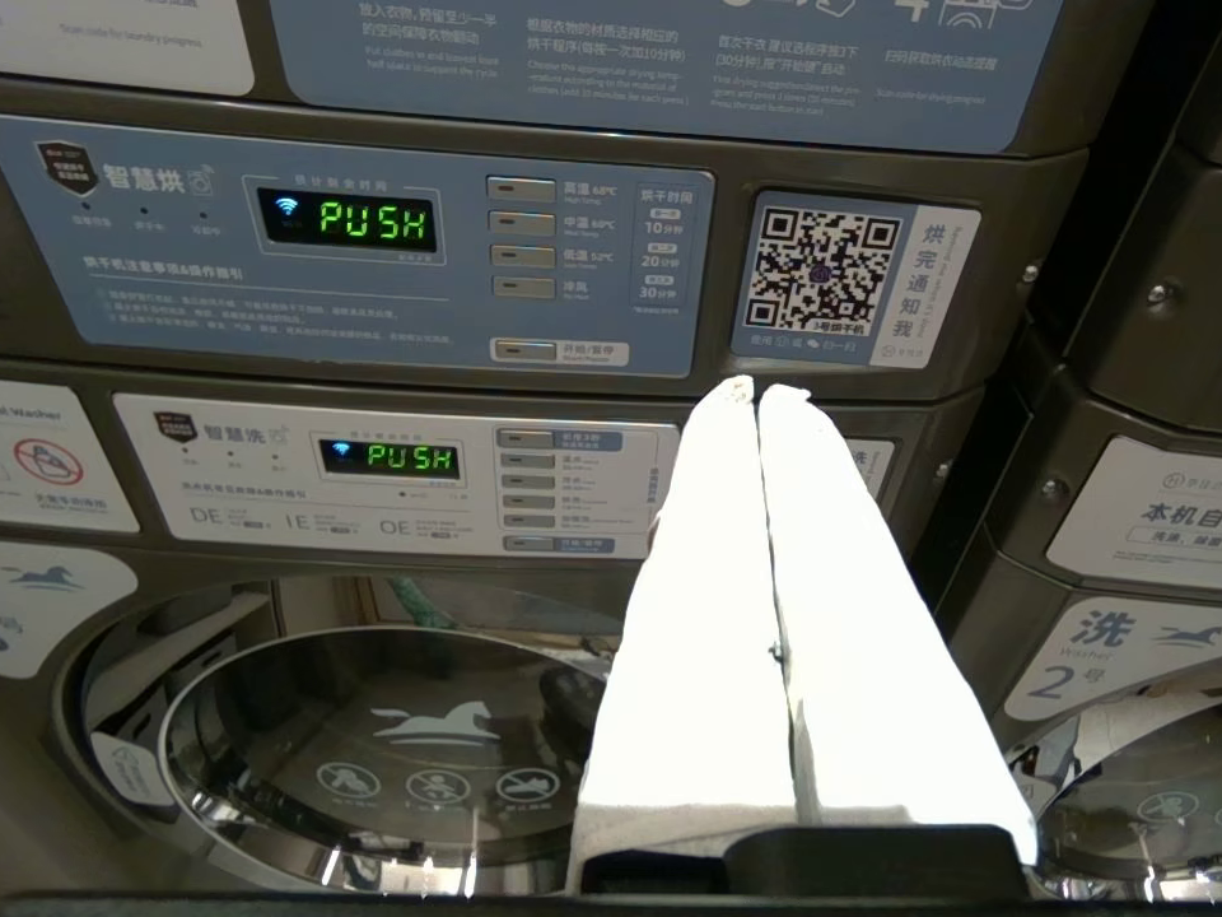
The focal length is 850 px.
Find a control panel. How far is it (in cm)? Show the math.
Position in the image: (348, 242)
Edges: (30, 228), (700, 282)
Size in the image = √((700 - 30)² + (282 - 228)²) = 672 px
Physical size ≈ 28.0 cm
Depth = focal length × physical size / size in the image = 850 × 28.0 / 672 = 35.4 cm
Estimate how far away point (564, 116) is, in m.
0.321
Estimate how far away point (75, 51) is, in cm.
30.1
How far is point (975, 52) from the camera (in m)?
0.320
